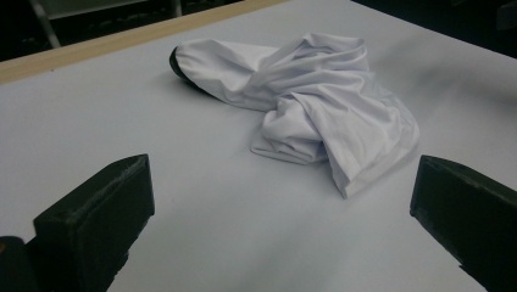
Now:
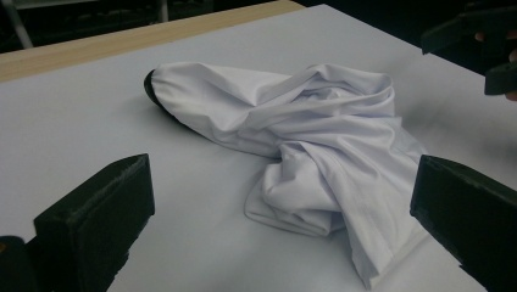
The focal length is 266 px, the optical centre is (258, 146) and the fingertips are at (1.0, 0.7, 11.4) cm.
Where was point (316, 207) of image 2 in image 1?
[302, 136]
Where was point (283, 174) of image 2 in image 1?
[277, 115]
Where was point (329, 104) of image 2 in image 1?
[311, 60]
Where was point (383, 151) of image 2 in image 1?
[354, 93]
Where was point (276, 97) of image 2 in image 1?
[273, 63]
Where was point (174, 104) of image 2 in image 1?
[194, 72]
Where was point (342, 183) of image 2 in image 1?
[320, 116]
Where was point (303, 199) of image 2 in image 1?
[291, 129]
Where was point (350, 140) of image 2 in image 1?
[328, 87]
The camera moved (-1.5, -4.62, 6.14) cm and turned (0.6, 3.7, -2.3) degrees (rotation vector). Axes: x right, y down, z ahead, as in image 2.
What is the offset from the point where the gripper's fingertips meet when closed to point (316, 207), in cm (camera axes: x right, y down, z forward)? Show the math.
In image 1: (302, 136)
Lens distortion: small
With the camera's turn undone = (302, 136) rotated by (-0.6, -3.7, 2.3) degrees = (285, 140)
Disparity in y = 140 - 207 = -67 px
Pixels from centre = 140 - 146 = -6 px
Depth = (focal length * move down - pixels from centre * move ahead) / disparity = (266 * (-4.62) - (-6) * 6.14) / (-67) = (-1228.92 - (-36.84)) / (-67) = -1192.08 / (-67) = 17.8 cm
Right of the camera = (x - centre x) * depth / focal length = (316 - 258) * 17.8 / 266 = 3.9 cm
Down from the camera = (y - centre y) * depth / focal length = (207 - 146) * 17.8 / 266 = 4.1 cm
Offset = (right, down, depth) - fingertips = (3.9, 4.1, 17.8) - (1.0, 0.7, 11.4) = (2.9, 3.4, 6.4) cm
Would closing now pinch that exact spot? no
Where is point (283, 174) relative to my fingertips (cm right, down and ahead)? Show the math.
In image 1: (277, 115)
Lens distortion: small
With the camera's turn undone = (277, 115) rotated by (-0.6, -3.7, 2.3) degrees = (261, 118)
Disparity in y = 118 - 174 = -56 px
Pixels from centre = 118 - 146 = -28 px
Depth = (focal length * move down - pixels from centre * move ahead) / disparity = (266 * (-4.62) - (-28) * 6.14) / (-56) = (-1228.92 - (-171.92)) / (-56) = -1057 / (-56) = 18.9 cm
Right of the camera = (x - centre x) * depth / focal length = (283 - 258) * 18.9 / 266 = 1.8 cm
Down from the camera = (y - centre y) * depth / focal length = (174 - 146) * 18.9 / 266 = 2.0 cm
Offset = (right, down, depth) - fingertips = (1.8, 2.0, 18.9) - (1.0, 0.7, 11.4) = (0.8, 1.3, 7.5) cm
Would closing now pinch that exact spot? no
